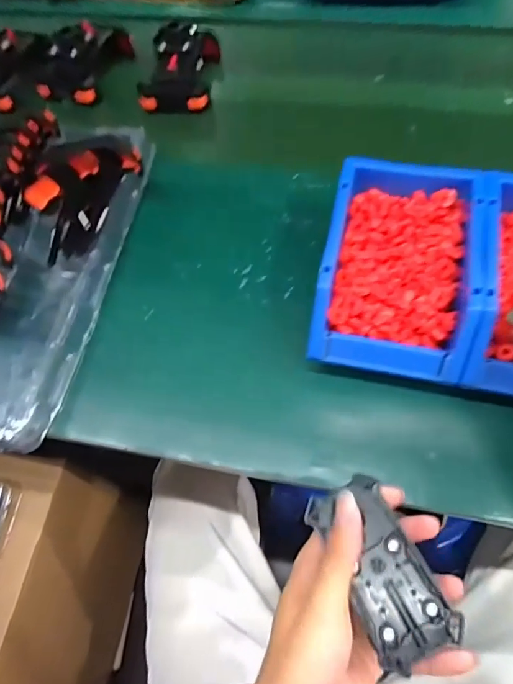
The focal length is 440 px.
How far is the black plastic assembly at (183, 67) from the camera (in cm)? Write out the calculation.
Endpoints: (177, 20), (177, 113)
True span: about 12.1 cm
Apparent span = 113 - 20 = 93 px
Depth = focal length * true span / apparent span = 440 * 12.1 / 93 = 57.2 cm
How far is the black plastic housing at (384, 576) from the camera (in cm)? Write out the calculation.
Endpoints: (315, 495), (410, 677)
True span: about 12.8 cm
Apparent span = sqrt((410 - 315)^2 + (677 - 495)^2) = 205 px
Depth = focal length * true span / apparent span = 440 * 12.8 / 205 = 27.5 cm
